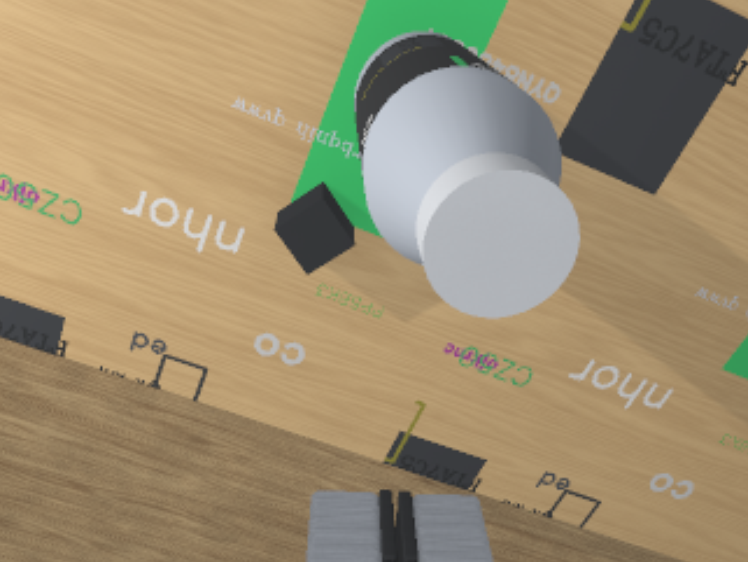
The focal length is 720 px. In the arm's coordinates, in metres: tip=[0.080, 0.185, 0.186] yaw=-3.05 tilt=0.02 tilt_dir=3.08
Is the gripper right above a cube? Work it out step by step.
Cube: at (315, 229)
Going straight down, the gripper lands at: (359, 210)
Offset right in the image: about -0.018 m
Offset up in the image: about 0.000 m
Image right, in the arm's axes = (cos(yaw), sin(yaw)) = (cos(-3.05), sin(-3.05)) = (-0.996, -0.091)
Image up, in the arm's axes = (-sin(yaw), cos(yaw)) = (0.091, -0.996)
Move = offset right * image right + offset up * image up = -0.018 * (-0.996, -0.091) + 0.000 * (0.091, -0.996) = (0.018, 0.002) m
Target = tip + move = (0.080, 0.185) + (0.018, 0.002) = (0.098, 0.187) m
Distance to move = sqrt(0.018^2 + 0.002^2) = 0.018 m
Lined up (within 0.02 m)? 0.018 < 0.02, so yes
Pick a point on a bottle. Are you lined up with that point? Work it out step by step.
Bottle: at (483, 201)
Going straight down, the gripper lands at: (359, 210)
Offset right in the image: about 0.016 m
Offset up in the image: about 0.052 m
Image right, in the arm's axes = (cos(yaw), sin(yaw)) = (cos(-3.05), sin(-3.05)) = (-0.996, -0.091)
Image up, in the arm's axes = (-sin(yaw), cos(yaw)) = (0.091, -0.996)
Move = offset right * image right + offset up * image up = 0.016 * (-0.996, -0.091) + 0.052 * (0.091, -0.996) = (-0.011, -0.053) m
Target = tip + move = (0.080, 0.185) + (-0.011, -0.053) = (0.069, 0.132) m
Distance to move = sqrt((-0.011)^2 + (-0.053)^2) = 0.054 m
Lined up (within 0.02 m)? 0.054 >= 0.02, so no
